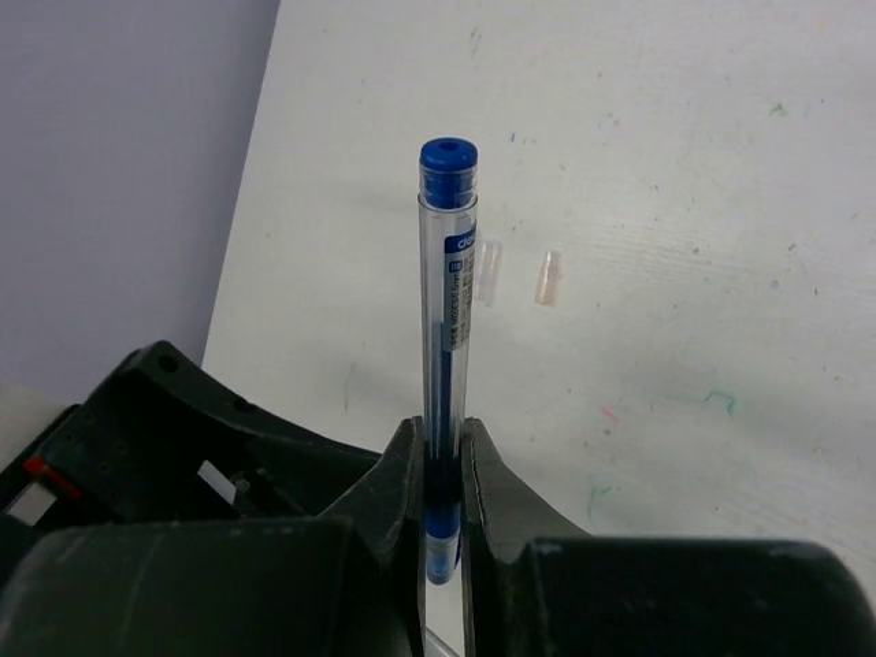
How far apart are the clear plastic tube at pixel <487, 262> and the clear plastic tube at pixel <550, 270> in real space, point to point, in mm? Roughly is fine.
~50 mm

